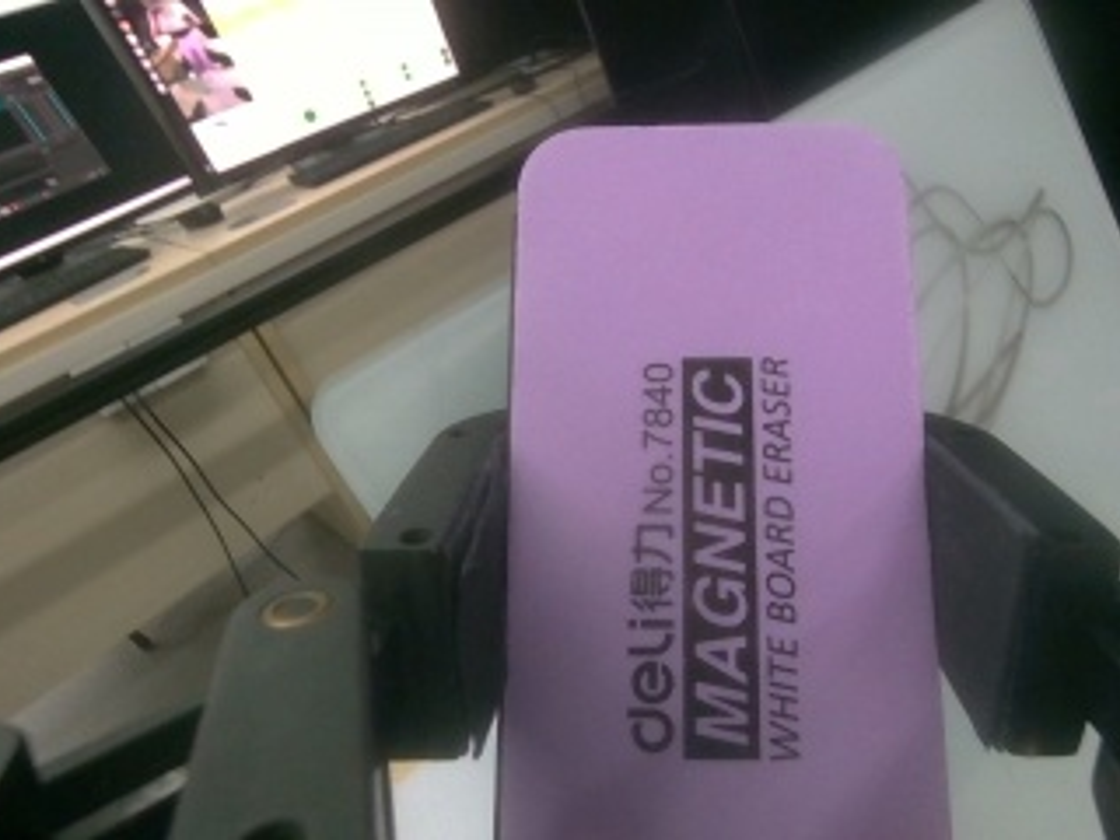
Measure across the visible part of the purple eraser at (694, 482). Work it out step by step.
Actual size ≈ 4.8 cm
Endpoints: (512, 482), (922, 482)
Size in pixels = 922 - 512 = 410 px
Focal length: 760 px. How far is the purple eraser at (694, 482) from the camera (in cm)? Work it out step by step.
Distance = focal length * actual size / size in pixels = 760 * 4.8 / 410 = 8.9 cm
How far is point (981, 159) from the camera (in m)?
0.19
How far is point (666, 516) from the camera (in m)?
0.09
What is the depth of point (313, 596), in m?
0.07
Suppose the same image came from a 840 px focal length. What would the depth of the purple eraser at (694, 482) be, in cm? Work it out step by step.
Distance = focal length * actual size / size in pixels = 840 * 4.8 / 410 = 9.8 cm
